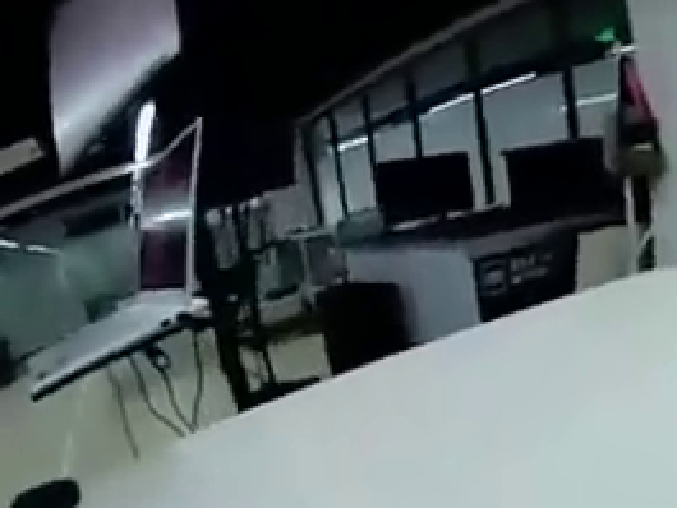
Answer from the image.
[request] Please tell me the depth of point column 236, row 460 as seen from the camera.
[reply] 50 centimeters
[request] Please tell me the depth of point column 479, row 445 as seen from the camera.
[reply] 41 centimeters
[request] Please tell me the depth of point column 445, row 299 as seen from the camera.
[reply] 226 centimeters
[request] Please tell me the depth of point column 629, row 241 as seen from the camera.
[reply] 229 centimeters
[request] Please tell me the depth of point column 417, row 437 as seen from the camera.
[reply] 45 centimeters
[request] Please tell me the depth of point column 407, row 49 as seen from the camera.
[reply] 446 centimeters
